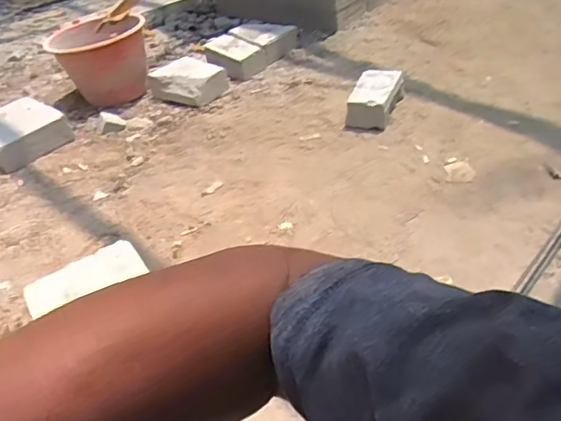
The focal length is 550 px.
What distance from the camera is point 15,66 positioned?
1854 millimetres

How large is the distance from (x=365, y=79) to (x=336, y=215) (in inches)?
18.54

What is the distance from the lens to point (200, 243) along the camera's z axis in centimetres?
111.7

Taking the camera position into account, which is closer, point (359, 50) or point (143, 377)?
point (143, 377)

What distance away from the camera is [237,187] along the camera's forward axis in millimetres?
1260

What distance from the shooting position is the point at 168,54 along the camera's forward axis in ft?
5.945

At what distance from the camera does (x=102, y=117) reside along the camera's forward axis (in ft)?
4.926

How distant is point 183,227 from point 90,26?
2.454ft

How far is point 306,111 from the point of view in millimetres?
1471

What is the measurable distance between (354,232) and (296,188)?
0.199m

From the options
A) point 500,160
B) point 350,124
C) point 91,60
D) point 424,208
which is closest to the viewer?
point 424,208

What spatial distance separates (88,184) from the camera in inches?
51.94

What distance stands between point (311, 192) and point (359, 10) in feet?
3.026

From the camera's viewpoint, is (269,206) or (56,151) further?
(56,151)

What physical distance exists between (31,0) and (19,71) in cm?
72.9

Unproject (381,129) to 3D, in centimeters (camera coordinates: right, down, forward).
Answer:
(25.2, -20.2, 134.8)

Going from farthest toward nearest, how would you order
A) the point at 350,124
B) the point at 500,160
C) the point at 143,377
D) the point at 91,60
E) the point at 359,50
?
the point at 359,50 → the point at 91,60 → the point at 350,124 → the point at 500,160 → the point at 143,377

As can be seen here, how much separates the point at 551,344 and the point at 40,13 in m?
2.474

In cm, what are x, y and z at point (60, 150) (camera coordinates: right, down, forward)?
(-55.7, -15.2, 144.5)

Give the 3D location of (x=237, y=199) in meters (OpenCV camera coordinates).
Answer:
(-0.094, -0.025, 1.223)

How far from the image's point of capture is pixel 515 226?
1.067 m

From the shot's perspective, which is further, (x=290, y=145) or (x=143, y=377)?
(x=290, y=145)

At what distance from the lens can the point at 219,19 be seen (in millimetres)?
1996
